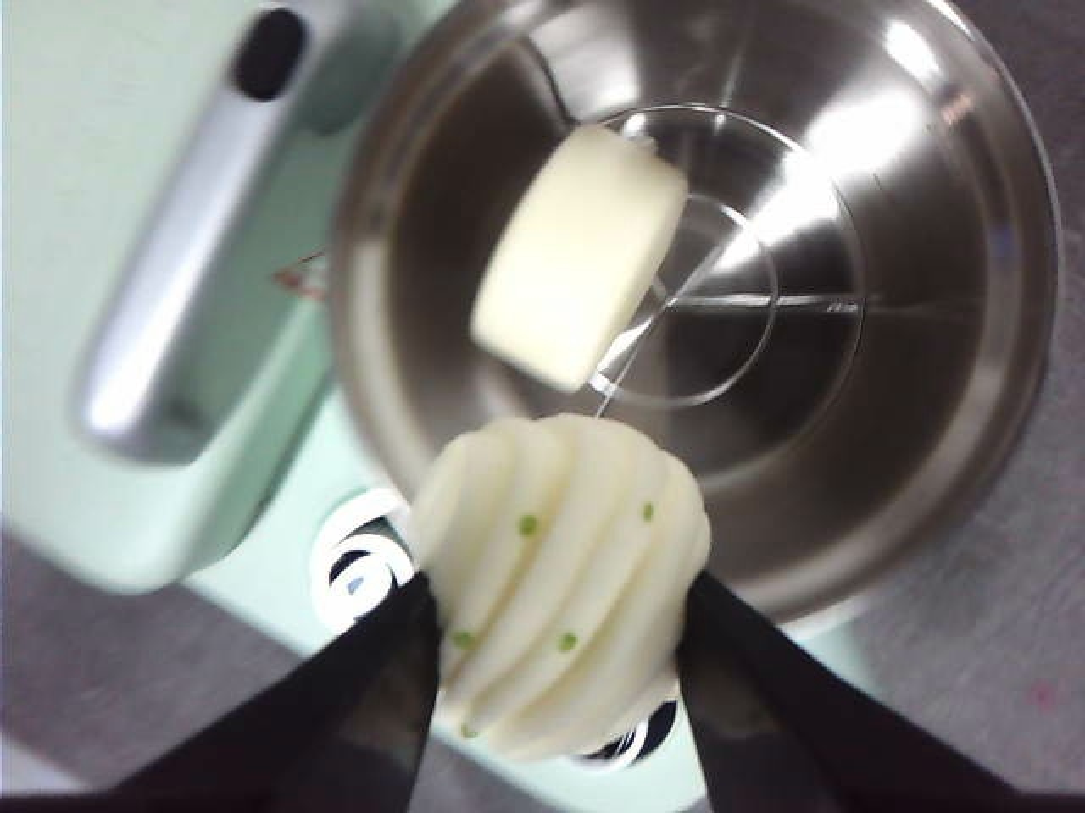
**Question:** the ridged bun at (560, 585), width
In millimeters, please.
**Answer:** approximately 41 millimeters

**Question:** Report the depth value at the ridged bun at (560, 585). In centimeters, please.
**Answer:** approximately 10.9 centimeters

